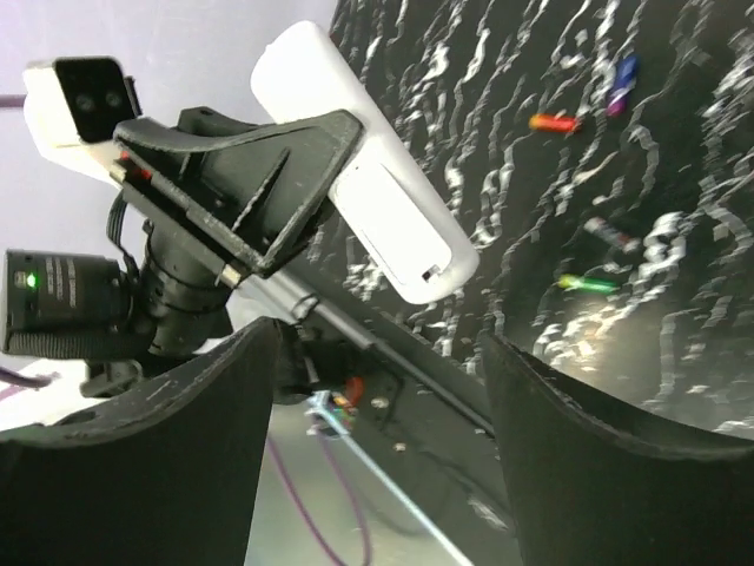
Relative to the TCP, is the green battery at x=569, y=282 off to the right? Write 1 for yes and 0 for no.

1

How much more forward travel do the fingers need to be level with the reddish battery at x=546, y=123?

30.0 cm

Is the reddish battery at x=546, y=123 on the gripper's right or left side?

right

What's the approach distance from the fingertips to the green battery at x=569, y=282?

17.6 cm

